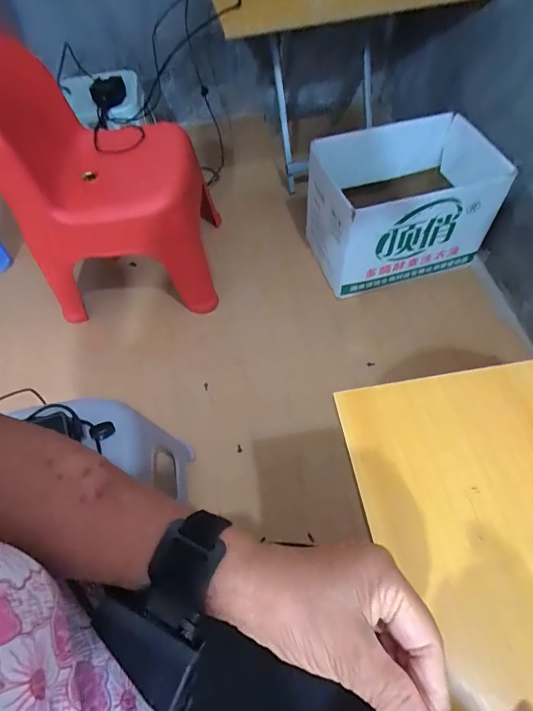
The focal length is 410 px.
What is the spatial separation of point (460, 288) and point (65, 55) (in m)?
1.21

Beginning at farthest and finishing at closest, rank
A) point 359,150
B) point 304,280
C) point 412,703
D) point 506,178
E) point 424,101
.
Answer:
point 424,101 → point 304,280 → point 359,150 → point 506,178 → point 412,703

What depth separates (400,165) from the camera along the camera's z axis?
42.53 inches

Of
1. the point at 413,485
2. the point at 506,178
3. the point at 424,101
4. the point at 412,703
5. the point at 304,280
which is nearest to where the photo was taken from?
the point at 412,703

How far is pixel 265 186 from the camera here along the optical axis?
1476 mm

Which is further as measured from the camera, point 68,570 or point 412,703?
point 68,570

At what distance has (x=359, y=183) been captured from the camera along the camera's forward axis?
109.6 cm

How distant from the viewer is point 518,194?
95.2cm

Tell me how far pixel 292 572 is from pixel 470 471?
0.613ft

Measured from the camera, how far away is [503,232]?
1037 mm

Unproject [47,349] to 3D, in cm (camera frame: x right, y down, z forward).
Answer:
(-79.5, -2.2, 148.3)

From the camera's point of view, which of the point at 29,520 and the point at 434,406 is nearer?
the point at 29,520

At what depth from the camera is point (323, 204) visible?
1.02 metres

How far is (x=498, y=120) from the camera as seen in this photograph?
3.211 ft

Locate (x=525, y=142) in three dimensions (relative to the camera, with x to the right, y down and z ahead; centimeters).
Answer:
(57.7, -47.5, 91.3)

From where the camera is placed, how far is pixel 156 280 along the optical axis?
4.038 ft

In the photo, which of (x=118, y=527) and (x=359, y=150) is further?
(x=359, y=150)

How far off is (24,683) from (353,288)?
100.9 centimetres

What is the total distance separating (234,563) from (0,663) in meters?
0.11

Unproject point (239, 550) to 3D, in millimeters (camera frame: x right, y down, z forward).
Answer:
(-16, 110, 232)

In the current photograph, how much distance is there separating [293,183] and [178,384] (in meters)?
0.78

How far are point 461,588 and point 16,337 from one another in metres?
1.53

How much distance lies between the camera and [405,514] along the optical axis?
1.040 feet
